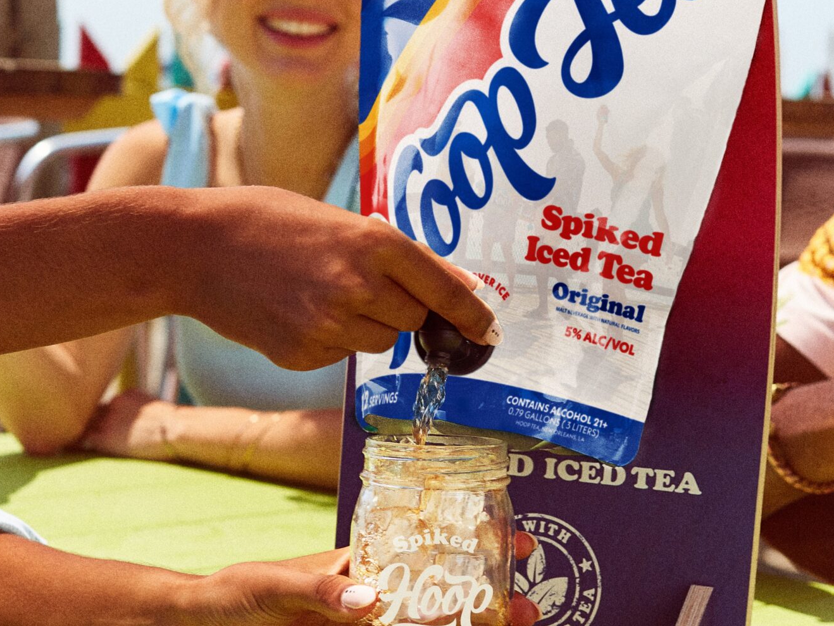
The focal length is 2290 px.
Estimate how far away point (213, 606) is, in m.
0.924
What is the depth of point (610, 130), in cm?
90.0
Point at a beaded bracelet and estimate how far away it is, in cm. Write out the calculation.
Pixel: (782, 460)
Opposite edges: (769, 389), (813, 493)
Span in the image = sqrt((813 - 769)^2 + (493 - 389)^2) = 113 px
True span ≈ 6.0 cm
Distance from the camera = focal length * true span / span in the image = 2290 * 6.0 / 113 = 121.6 cm
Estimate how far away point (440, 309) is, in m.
0.828
